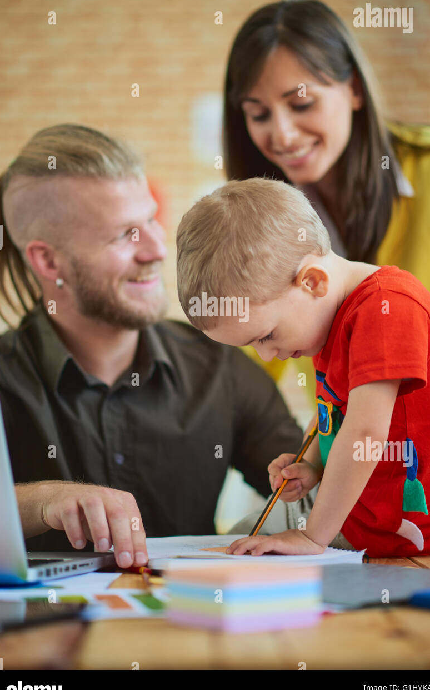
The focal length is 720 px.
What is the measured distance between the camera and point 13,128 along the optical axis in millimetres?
3883

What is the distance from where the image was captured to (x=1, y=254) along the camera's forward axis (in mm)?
1766

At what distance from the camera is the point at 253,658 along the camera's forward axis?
1.48ft

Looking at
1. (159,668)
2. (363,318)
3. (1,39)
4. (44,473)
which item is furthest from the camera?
(1,39)

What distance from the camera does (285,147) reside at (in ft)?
5.58

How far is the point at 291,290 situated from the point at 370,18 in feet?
11.2

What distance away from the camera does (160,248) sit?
65.5 inches

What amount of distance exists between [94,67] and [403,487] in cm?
352

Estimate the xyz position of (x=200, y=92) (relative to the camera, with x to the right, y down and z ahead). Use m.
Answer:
(-0.08, -1.38, 3.90)

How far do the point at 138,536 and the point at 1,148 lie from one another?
137 inches

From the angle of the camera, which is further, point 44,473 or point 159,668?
point 44,473

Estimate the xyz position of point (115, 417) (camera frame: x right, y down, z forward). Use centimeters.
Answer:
(-22, 16, 162)

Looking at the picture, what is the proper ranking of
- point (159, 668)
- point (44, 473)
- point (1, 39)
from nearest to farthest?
1. point (159, 668)
2. point (44, 473)
3. point (1, 39)

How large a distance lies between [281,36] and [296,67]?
0.29 ft

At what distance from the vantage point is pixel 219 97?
387 cm

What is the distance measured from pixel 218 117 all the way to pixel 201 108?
10 centimetres

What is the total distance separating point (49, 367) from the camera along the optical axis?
1.61 metres

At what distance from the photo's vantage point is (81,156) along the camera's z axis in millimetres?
1640

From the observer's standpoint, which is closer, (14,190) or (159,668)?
(159,668)

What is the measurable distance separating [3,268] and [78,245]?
26 centimetres

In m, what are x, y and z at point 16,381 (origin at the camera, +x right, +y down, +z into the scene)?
(-0.44, 0.08, 1.60)

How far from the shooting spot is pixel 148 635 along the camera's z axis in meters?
0.51

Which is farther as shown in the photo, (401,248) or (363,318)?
(401,248)
